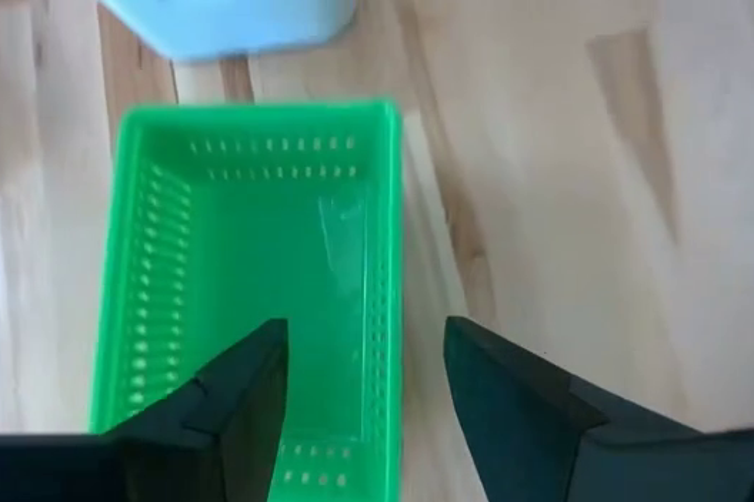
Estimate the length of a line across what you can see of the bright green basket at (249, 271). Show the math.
Real span ≈ 11.6 cm
Edge pixels: (100, 305), (401, 305)
Span in the image = 401 - 100 = 301 px
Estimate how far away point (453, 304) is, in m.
0.230
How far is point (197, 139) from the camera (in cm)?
20.1
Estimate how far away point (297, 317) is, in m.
0.232
